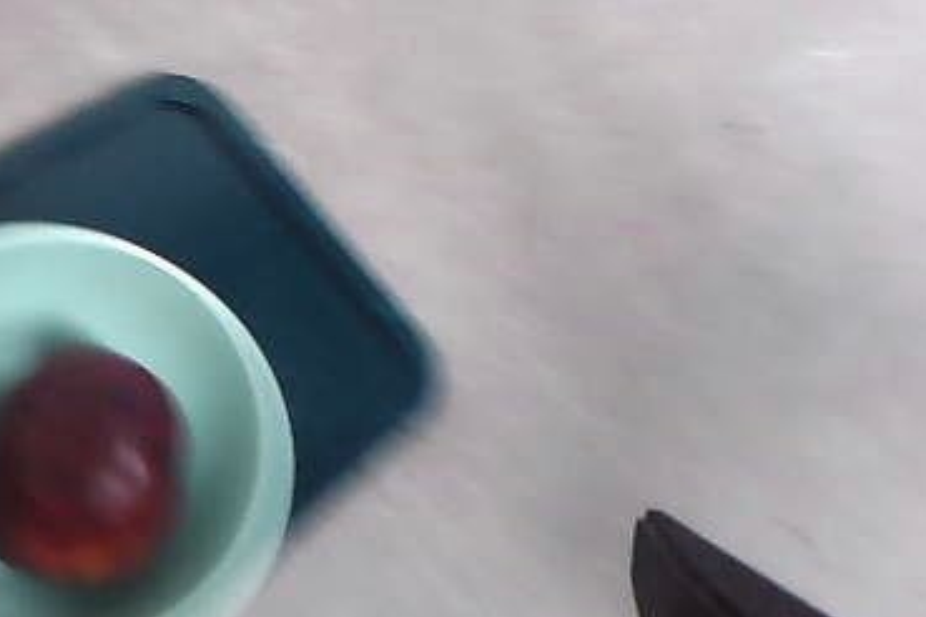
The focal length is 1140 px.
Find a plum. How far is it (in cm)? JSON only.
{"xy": [81, 440], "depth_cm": 31.4}
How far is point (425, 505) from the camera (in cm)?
40.2
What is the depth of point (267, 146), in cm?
44.0
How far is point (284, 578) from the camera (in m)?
0.373
